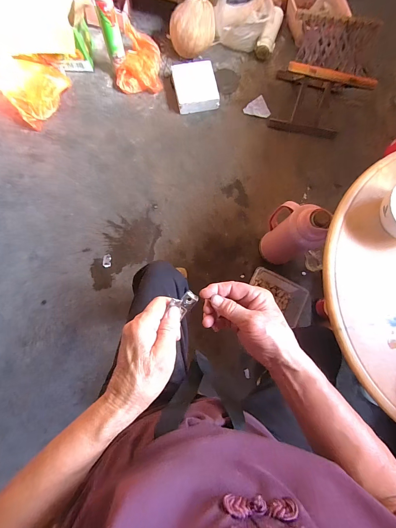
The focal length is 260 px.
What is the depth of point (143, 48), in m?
1.010
